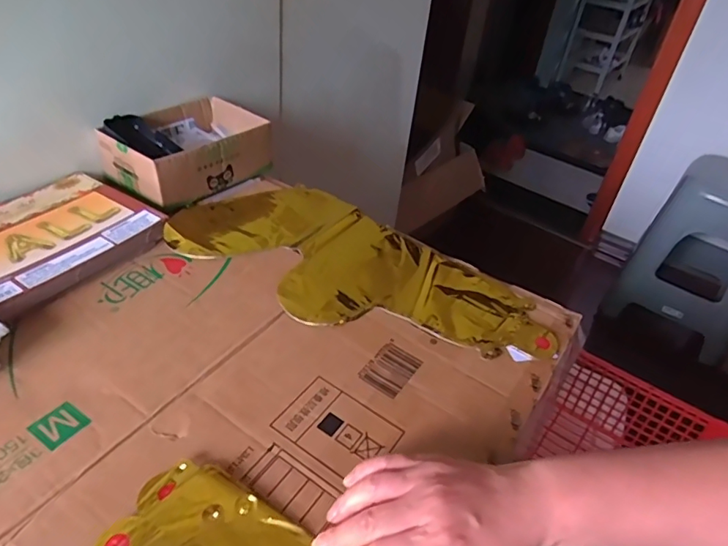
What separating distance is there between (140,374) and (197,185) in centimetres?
29.7

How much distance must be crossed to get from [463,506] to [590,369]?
0.694 m

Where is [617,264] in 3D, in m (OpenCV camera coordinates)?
(1.113, -0.037, 2.296)

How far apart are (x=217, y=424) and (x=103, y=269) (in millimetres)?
237

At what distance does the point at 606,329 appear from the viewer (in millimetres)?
1935

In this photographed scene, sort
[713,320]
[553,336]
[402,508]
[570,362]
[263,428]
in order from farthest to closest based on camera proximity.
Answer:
[713,320]
[570,362]
[553,336]
[263,428]
[402,508]

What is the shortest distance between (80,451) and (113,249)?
9.21 inches

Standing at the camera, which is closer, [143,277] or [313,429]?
[313,429]

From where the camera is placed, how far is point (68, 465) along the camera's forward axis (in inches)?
14.90

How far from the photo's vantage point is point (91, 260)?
534 millimetres

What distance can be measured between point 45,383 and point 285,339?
0.202 metres

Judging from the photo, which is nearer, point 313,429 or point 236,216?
point 313,429

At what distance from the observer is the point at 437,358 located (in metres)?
0.501

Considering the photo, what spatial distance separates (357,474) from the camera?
0.368 m

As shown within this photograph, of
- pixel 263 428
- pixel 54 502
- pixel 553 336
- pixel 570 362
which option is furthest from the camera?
pixel 570 362

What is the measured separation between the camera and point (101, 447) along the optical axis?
39.1cm

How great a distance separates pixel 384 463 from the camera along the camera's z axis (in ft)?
1.181

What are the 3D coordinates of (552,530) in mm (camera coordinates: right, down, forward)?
(119, 163, 330)

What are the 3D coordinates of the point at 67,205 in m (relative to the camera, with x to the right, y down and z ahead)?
(-0.340, -0.078, 0.598)

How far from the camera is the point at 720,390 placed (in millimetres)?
1854

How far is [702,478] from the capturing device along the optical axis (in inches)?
12.95

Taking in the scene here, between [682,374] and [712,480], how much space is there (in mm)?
1840

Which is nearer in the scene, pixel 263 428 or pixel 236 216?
pixel 263 428
